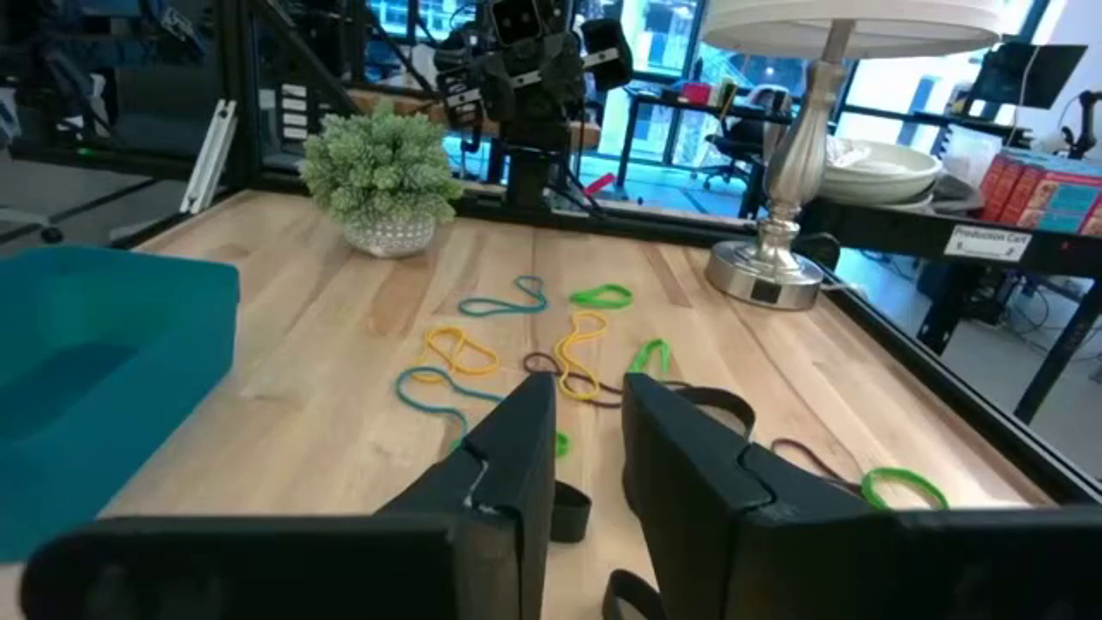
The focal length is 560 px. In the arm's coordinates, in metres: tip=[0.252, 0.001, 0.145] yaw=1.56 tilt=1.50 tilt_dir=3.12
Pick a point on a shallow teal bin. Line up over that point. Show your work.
Shallow teal bin: pixel (116, 317)
Going straight down, the gripper lands: below the picture
Error right in the picture ≈ -0.289 m
Error up in the picture ≈ 0.245 m
Picture right, in the arm's axes = (cos(yaw), sin(yaw)) = (cos(1.56), sin(1.56)) = (0.011, 1.000)
Picture up, in the arm's axes = (-sin(yaw), cos(yaw)) = (-1.000, 0.011)
Move = error right × picture right + error up × picture up = -0.289 × (0.011, 1.000) + 0.245 × (-1.000, 0.011) = (-0.248, -0.286) m
New position = tip + move = (0.252, 0.001) + (-0.248, -0.286) = (0.004, -0.285) m
Distance to move = √((-0.248)² + (-0.286)²) = 0.379 m
Already lined up (within 0.02 m)? 0.379 ≥ 0.02, so no
